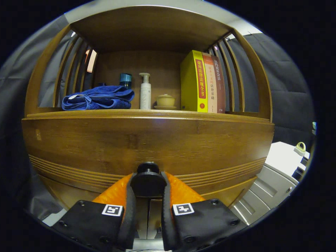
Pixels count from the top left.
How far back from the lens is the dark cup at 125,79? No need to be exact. ~45 centimetres.
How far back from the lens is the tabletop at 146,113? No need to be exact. ~14 centimetres.
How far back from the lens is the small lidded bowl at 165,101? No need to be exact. ~46 centimetres.
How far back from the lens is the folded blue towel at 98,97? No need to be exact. ~22 centimetres.
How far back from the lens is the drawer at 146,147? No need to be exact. ~14 centimetres.
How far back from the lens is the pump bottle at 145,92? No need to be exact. ~48 centimetres.
